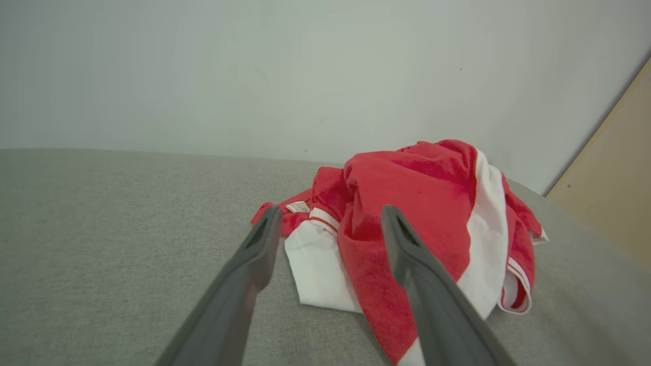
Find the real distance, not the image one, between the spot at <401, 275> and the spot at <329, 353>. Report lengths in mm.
About 112 millimetres.
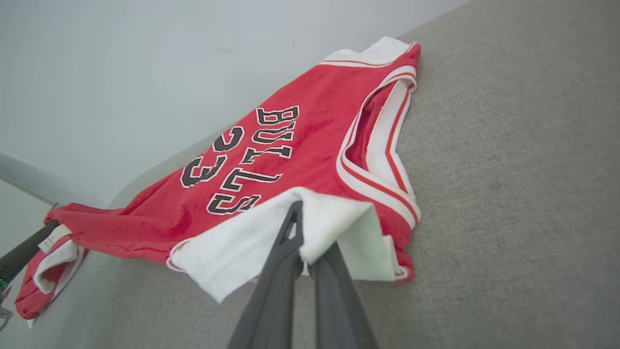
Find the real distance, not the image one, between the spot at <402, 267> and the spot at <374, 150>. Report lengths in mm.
About 94 millimetres.
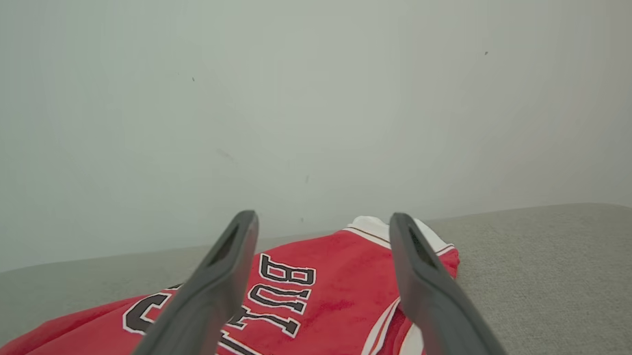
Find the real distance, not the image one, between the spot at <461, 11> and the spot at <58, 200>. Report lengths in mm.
About 937 millimetres.
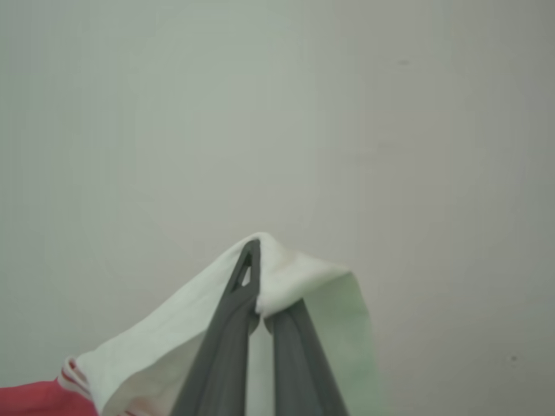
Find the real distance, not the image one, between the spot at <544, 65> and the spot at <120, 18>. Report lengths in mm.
About 639 millimetres.
